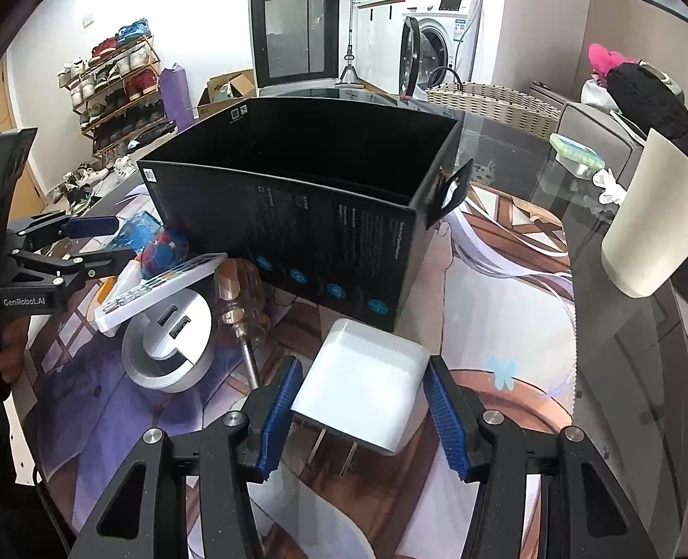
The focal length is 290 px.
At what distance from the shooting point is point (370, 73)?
1.984 metres

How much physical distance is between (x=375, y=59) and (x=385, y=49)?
0.775ft

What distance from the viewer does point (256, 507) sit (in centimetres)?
8.8

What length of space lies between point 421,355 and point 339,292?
51mm

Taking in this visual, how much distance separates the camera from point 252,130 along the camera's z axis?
21.8cm

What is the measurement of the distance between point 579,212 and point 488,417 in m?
0.283

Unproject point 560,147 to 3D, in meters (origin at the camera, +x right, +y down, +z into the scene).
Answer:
(0.277, -0.177, 0.265)

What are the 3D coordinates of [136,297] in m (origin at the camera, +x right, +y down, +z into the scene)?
(-0.102, 0.007, 0.114)

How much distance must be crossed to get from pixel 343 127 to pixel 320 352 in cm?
16.4

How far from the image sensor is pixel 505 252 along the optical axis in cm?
17.8

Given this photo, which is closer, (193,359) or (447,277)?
(193,359)

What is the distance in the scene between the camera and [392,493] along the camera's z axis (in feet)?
0.301

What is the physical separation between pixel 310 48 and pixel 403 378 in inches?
113.84

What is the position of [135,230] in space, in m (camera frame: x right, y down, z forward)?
(-0.156, -0.038, 0.171)

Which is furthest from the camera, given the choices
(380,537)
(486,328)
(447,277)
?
(447,277)

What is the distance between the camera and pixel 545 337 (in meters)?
0.134

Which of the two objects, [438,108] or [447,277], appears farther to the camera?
[438,108]

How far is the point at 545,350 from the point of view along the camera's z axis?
12.9 centimetres

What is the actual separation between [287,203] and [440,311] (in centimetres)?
9.7

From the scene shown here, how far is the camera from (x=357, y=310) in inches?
5.57

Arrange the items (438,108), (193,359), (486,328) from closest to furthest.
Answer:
(193,359) < (486,328) < (438,108)

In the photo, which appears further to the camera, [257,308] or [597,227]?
[597,227]

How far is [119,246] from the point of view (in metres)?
0.158
